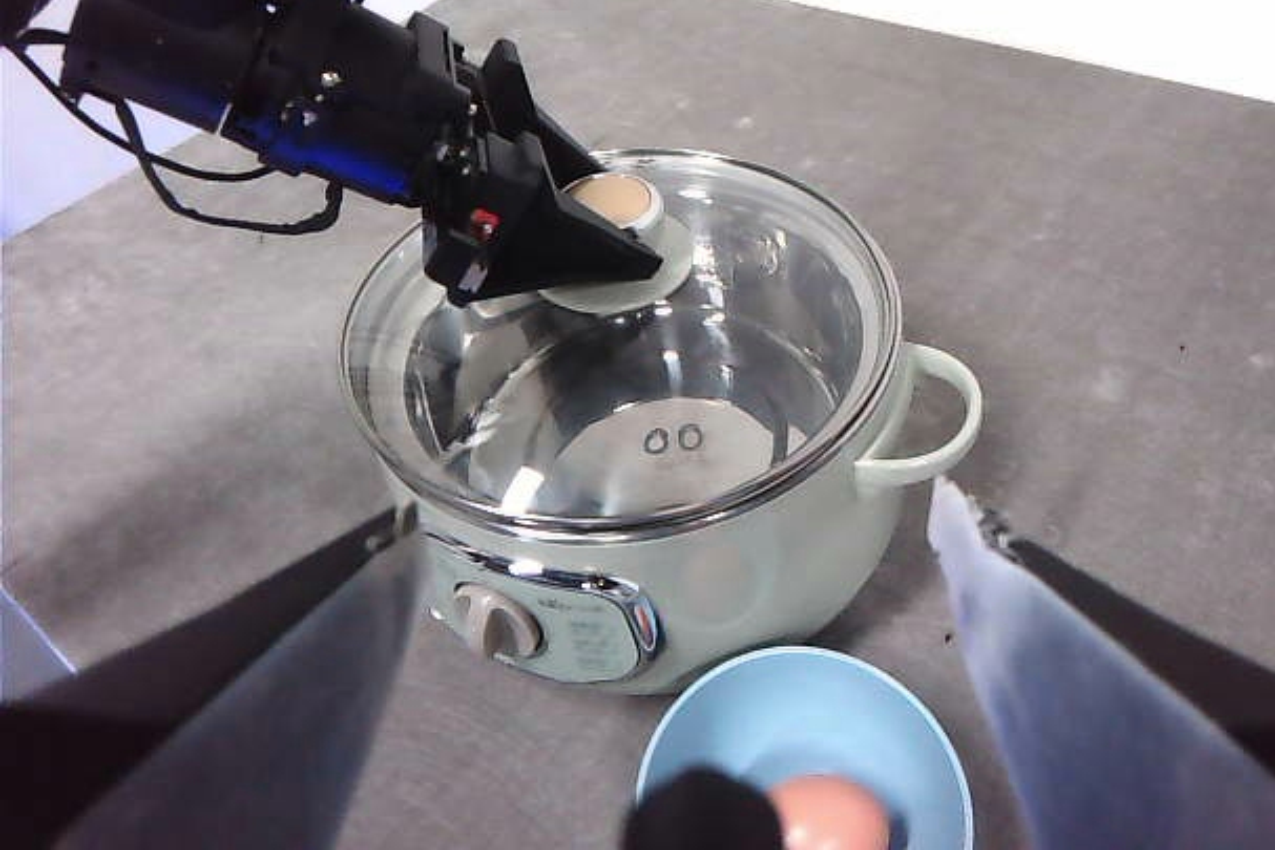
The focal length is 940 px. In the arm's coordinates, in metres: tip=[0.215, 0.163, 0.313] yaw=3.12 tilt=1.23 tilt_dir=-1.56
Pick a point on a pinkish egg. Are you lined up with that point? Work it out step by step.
Pinkish egg: at (832, 813)
Where the gripper would land if lowered straight down: below the picture
Gap right in the picture ≈ 0.040 m
Gap up in the picture ≈ 0.069 m
Picture right, in the arm's axes = (cos(yaw), sin(yaw)) = (cos(3.12), sin(3.12)) = (-1.000, 0.022)
Picture up, in the arm's axes = (-sin(yaw), cos(yaw)) = (-0.022, -1.000)
Move = gap right × picture right + gap up × picture up = 0.040 × (-1.000, 0.022) + 0.069 × (-0.022, -1.000) = (-0.042, -0.068) m
Goal = tip + move = (0.215, 0.163) + (-0.042, -0.068) = (0.173, 0.095) m
Length of the move = √((-0.042)² + (-0.068)²) = 0.080 m
Lined up (within 0.02 m)? 0.080 ≥ 0.02, so no
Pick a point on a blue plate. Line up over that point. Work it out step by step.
Blue plate: at (694, 746)
Where the gripper would land if lowered straight down: below the picture
Gap right in the picture ≈ -0.012 m
Gap up in the picture ≈ 0.100 m
Picture right, in the arm's axes = (cos(yaw), sin(yaw)) = (cos(3.12), sin(3.12)) = (-1.000, 0.022)
Picture up, in the arm's axes = (-sin(yaw), cos(yaw)) = (-0.022, -1.000)
Move = gap right × picture right + gap up × picture up = -0.012 × (-1.000, 0.022) + 0.100 × (-0.022, -1.000) = (0.010, -0.100) m
Goal = tip + move = (0.215, 0.163) + (0.010, -0.100) = (0.225, 0.063) m
Length of the move = √(0.010² + (-0.100)²) = 0.100 m
Lined up before the move (within 0.02 m)? 0.100 ≥ 0.02, so no
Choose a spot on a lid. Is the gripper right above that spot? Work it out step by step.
Lid: at (694, 368)
Where the gripper would land if lowered straight down: below the picture
Gap right in the picture ≈ -0.011 m
Gap up in the picture ≈ 0.295 m
Picture right, in the arm's axes = (cos(yaw), sin(yaw)) = (cos(3.12), sin(3.12)) = (-1.000, 0.022)
Picture up, in the arm's axes = (-sin(yaw), cos(yaw)) = (-0.022, -1.000)
Move = gap right × picture right + gap up × picture up = -0.011 × (-1.000, 0.022) + 0.295 × (-0.022, -1.000) = (0.005, -0.295) m
Goal = tip + move = (0.215, 0.163) + (0.005, -0.295) = (0.220, -0.132) m
Length of the move = √(0.005² + (-0.295)²) = 0.295 m
Lined up (within 0.02 m)? 0.295 ≥ 0.02, so no
